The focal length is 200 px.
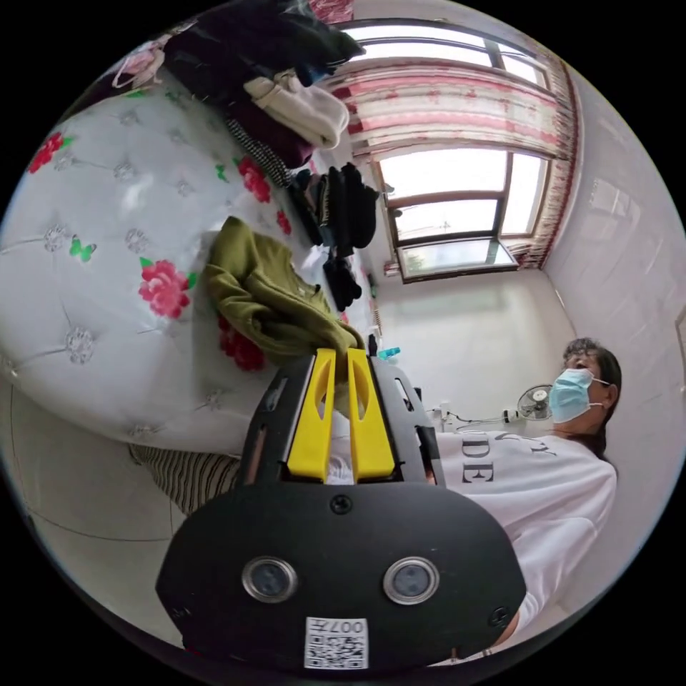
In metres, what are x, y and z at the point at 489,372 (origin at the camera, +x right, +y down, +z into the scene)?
(1.497, 0.250, 1.742)

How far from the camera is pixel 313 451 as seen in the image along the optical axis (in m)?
0.065

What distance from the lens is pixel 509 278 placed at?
77.07 inches

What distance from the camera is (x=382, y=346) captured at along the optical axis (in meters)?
2.172

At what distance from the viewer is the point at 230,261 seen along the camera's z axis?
254 millimetres

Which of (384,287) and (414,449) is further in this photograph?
(384,287)

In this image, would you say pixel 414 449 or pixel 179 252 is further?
pixel 179 252

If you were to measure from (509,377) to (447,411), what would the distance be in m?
0.785

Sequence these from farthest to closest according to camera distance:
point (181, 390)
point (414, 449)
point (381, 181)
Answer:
point (381, 181), point (181, 390), point (414, 449)

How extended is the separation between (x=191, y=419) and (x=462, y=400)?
2.095 m

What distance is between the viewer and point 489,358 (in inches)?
70.55

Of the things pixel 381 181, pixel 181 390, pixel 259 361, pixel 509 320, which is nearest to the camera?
pixel 181 390

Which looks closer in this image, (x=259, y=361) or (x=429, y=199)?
(x=259, y=361)

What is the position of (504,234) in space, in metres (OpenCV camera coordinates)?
(2.108, -1.500, 1.872)

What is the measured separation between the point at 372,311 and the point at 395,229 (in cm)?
101.9

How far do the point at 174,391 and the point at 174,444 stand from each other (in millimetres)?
71

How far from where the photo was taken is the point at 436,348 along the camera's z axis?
2.008 m

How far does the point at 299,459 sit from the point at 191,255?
0.305 meters

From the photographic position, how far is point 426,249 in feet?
7.193

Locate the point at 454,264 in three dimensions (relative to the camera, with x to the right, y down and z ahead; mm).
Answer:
(1368, -1050, 2163)

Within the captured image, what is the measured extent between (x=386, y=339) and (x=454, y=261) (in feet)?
4.364

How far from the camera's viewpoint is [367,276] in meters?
2.211

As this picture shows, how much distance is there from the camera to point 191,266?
0.218m
